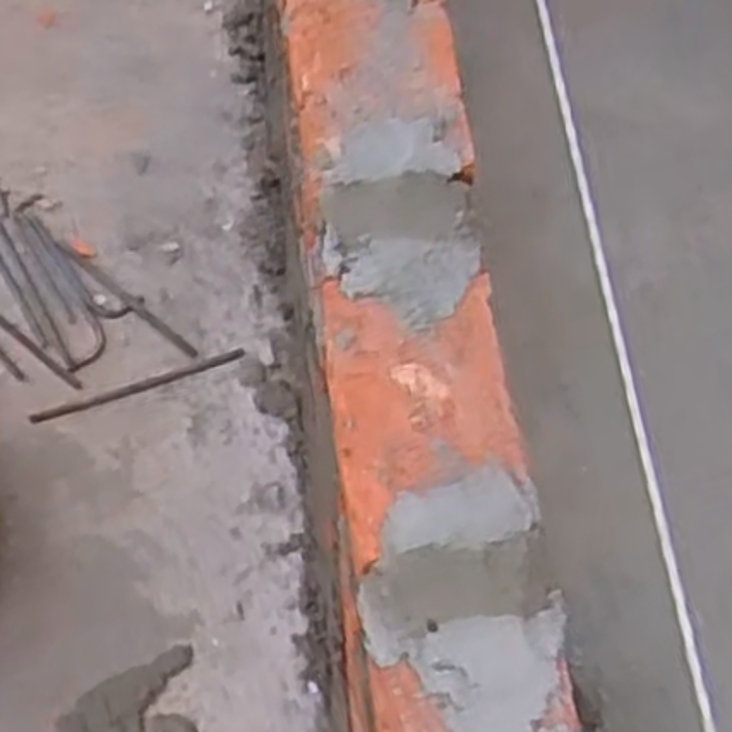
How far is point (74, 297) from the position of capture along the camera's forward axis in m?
1.017

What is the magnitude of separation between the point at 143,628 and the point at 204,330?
268 millimetres

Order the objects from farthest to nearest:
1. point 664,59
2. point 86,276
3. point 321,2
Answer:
point 664,59
point 86,276
point 321,2

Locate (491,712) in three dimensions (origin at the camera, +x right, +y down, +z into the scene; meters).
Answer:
(0.063, 0.176, 0.593)

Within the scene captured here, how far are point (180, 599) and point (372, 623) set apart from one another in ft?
1.046

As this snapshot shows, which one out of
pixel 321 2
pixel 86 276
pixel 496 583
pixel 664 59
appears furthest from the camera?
pixel 664 59

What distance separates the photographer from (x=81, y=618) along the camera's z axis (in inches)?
34.99

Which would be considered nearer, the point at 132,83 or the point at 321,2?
the point at 321,2

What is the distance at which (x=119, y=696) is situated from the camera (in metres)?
0.859

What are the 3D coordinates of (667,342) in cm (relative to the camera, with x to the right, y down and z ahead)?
(25.3, -1.9, 101.8)

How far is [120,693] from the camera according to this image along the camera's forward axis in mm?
860

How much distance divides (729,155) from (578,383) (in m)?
0.303

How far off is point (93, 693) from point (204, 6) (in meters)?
0.662

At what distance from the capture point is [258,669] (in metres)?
0.879

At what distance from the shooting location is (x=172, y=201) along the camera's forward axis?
1.050 metres

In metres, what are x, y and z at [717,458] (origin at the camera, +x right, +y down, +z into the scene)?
(0.281, 0.075, 0.966)

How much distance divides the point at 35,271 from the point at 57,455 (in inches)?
7.01

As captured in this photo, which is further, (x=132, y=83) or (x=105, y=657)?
(x=132, y=83)

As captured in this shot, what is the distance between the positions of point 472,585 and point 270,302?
0.454 metres

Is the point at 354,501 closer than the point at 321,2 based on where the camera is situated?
Yes

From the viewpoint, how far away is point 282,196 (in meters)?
1.054

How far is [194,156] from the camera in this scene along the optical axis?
3.500 ft

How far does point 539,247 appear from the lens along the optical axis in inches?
39.32
